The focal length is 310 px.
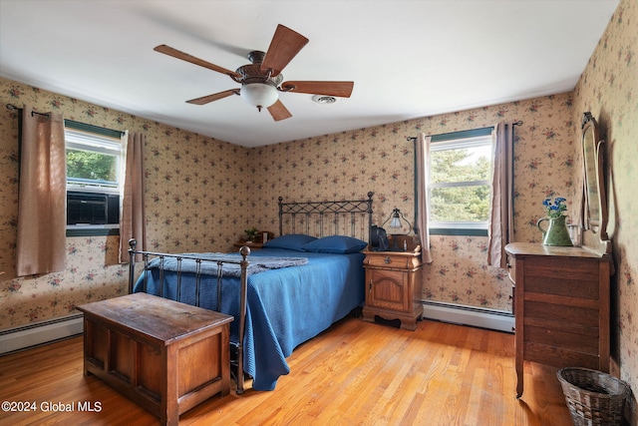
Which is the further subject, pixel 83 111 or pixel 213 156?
pixel 213 156

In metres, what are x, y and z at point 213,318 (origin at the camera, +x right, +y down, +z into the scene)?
(-0.65, 0.66, 1.90)

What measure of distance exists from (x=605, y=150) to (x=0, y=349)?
4738mm

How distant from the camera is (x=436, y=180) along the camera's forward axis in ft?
11.7

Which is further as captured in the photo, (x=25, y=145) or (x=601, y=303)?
(x=25, y=145)

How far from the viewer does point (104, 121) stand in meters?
3.24

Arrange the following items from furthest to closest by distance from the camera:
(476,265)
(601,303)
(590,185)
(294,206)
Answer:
(294,206)
(476,265)
(590,185)
(601,303)

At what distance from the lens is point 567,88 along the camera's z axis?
2.78 metres

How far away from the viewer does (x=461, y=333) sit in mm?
3051

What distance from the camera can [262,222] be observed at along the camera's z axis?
4879 mm

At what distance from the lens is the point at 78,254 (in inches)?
118

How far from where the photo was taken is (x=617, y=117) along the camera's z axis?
1727mm

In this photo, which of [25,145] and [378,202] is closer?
[25,145]

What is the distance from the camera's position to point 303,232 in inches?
176

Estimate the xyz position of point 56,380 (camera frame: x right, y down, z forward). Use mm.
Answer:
(-1843, 1175, 2148)

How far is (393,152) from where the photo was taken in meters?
3.75

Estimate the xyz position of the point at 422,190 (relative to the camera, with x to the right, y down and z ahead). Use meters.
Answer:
(1.16, -0.26, 3.44)

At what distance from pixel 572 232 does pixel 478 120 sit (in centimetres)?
140

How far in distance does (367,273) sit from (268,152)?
2577 mm

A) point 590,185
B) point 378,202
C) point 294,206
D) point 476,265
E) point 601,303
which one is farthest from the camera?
point 294,206

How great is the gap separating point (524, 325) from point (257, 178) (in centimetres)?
404

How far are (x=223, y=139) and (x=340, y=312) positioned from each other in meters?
3.02

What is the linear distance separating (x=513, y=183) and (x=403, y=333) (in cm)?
187
